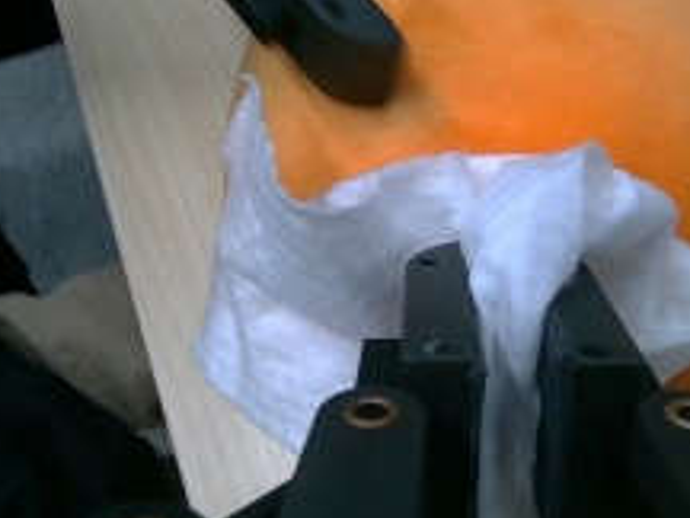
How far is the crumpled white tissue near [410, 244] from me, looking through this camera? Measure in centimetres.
Roughly 9.6 centimetres.

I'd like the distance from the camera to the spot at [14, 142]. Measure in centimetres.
I'd estimate 148.2 centimetres.

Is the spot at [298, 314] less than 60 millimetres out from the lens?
no

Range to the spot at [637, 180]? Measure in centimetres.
Looks like 8.4 centimetres.

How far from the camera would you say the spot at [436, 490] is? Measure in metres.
About 0.077 metres from the camera.

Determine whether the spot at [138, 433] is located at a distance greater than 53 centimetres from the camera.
no

